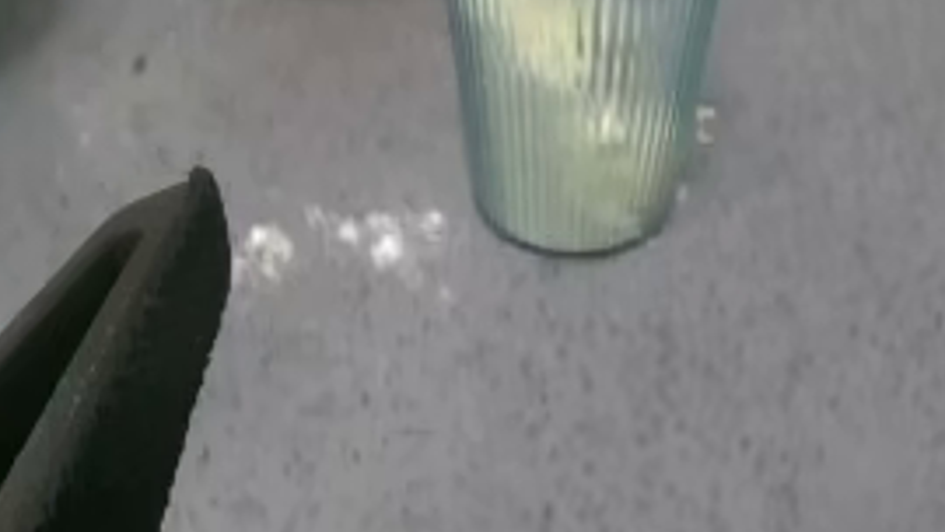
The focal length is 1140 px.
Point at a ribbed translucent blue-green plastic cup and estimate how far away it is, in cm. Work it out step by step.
Position in the image: (582, 43)
Opposite edges: (453, 47), (708, 47)
Apparent span = 708 - 453 = 255 px
True span ≈ 7.5 cm
Depth = focal length · true span / apparent span = 1140 · 7.5 / 255 = 33.5 cm
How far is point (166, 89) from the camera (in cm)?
44.2
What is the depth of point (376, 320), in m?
0.359
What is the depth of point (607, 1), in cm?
30.4
